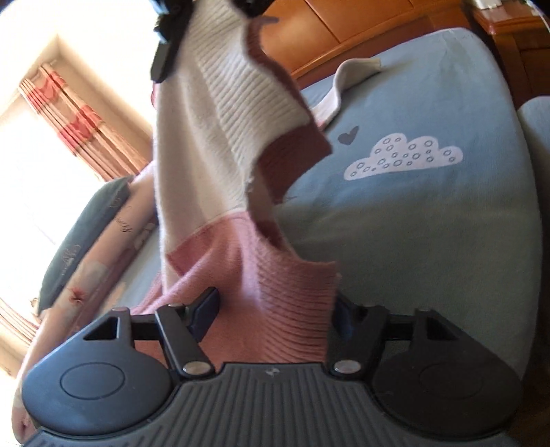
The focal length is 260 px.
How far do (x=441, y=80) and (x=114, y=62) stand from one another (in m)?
2.19

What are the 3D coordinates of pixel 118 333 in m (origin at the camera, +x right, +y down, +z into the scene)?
(-0.053, 0.035, 0.072)

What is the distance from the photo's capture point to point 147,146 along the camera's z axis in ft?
7.48

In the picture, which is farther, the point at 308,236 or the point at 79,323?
the point at 79,323

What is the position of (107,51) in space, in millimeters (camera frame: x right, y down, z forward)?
(-1284, -1411, 1301)

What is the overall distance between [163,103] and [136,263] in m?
0.75

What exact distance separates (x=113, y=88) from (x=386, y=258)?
2.58m

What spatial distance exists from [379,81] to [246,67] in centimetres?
39.3

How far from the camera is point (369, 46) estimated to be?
1.711 ft

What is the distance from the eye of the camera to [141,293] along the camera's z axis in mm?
499

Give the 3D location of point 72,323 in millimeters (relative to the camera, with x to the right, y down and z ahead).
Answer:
(-759, 345, 709)

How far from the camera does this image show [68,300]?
0.70 meters

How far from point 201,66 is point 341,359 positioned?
0.460ft

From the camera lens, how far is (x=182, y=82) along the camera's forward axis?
0.397ft

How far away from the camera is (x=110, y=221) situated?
86.6 centimetres

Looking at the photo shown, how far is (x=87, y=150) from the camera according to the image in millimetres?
1879

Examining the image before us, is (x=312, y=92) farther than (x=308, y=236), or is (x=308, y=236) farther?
(x=312, y=92)

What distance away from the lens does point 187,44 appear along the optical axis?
10.7cm

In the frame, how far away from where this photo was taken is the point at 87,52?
1.40 metres

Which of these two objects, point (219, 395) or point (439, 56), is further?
point (439, 56)

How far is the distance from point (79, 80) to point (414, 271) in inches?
121.91

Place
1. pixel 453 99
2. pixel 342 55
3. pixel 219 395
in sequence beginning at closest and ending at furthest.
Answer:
pixel 219 395 < pixel 453 99 < pixel 342 55

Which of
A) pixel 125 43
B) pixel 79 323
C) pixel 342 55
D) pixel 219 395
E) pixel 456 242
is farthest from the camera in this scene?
pixel 125 43
